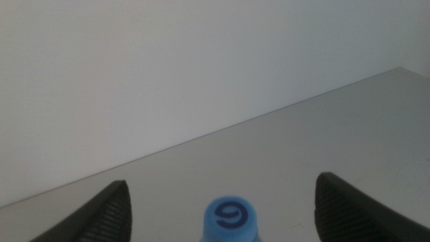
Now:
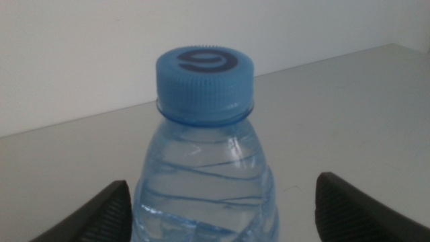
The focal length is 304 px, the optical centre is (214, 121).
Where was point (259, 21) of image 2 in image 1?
[267, 72]
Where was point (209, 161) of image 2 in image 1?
hidden
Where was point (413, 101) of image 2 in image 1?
[408, 134]
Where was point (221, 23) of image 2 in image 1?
[235, 79]
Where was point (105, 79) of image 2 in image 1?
[143, 135]
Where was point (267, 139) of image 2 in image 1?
[277, 181]
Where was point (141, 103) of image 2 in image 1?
[172, 148]
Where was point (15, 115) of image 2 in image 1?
[76, 170]
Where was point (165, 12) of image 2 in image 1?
[189, 79]
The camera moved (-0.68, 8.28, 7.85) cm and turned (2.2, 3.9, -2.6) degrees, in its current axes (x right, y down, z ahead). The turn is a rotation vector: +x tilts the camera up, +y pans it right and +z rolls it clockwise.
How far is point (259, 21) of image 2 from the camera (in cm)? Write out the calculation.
Match in image 1: (267, 72)
Lens distortion: small
With the camera's turn undone = (267, 72) rotated by (-2.2, -3.9, 2.6) degrees = (248, 86)
Shift in y = 86 - 21 = 65 px
Pixels from centre = 86 - 121 = -35 px
Depth = (focal length * move down - pixels from centre * move ahead) / shift = (304 * 8.28 - (-35) * 7.85) / 65 = (2517.12 - (-274.75)) / 65 = 2791.87 / 65 = 43.0 cm
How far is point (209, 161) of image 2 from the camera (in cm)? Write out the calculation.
Match in image 1: hidden, so can't triangulate
Estimated depth ~ 31.6 cm
